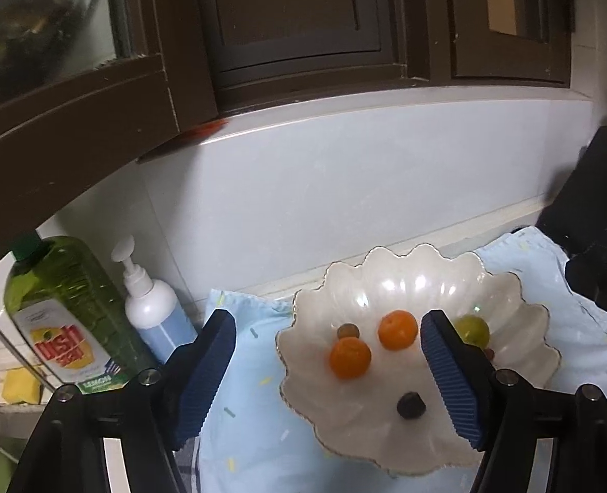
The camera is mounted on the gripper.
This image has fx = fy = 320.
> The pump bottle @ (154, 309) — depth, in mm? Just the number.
289
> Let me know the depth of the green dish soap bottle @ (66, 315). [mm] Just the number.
214
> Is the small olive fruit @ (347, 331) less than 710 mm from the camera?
yes
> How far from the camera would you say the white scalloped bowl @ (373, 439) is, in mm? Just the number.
247
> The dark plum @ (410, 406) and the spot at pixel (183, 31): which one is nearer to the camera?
spot at pixel (183, 31)
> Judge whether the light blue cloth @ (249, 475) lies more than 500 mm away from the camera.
no
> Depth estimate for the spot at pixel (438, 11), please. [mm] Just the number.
314
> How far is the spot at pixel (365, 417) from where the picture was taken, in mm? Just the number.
278
